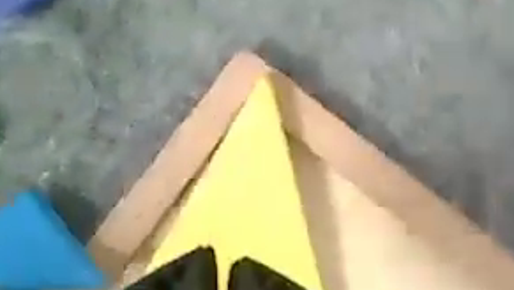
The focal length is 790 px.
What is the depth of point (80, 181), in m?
0.197
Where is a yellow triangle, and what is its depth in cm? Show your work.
Position in the image: (242, 211)
Opposite edges: (152, 258), (304, 221)
Apparent span = sqrt((304 - 152)^2 + (258 - 221)^2) = 156 px
Physical span ≈ 3.7 cm
Distance from the camera = focal length * physical span / apparent span = 790 * 3.7 / 156 = 18.7 cm
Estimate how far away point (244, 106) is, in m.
0.184
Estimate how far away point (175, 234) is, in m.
0.187
